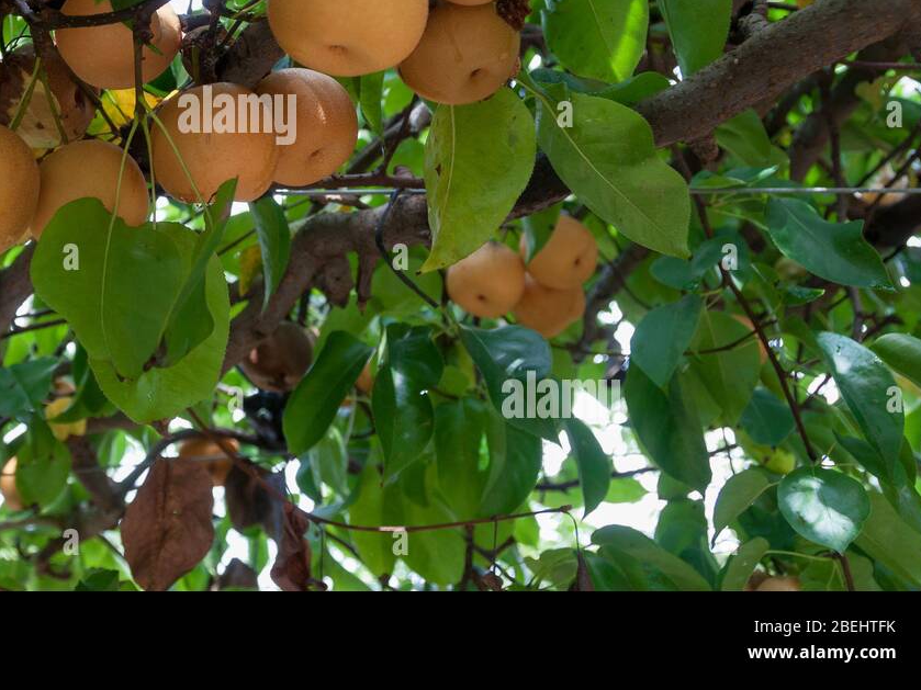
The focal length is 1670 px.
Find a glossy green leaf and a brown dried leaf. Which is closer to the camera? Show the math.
Glossy green leaf: at (474, 172), depth: about 89.0 cm
Brown dried leaf: at (167, 523), depth: about 121.5 cm
Depths: 89.0 < 121.5
Closer: glossy green leaf
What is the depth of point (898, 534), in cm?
105.3
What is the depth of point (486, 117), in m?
0.893
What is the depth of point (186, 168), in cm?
82.9
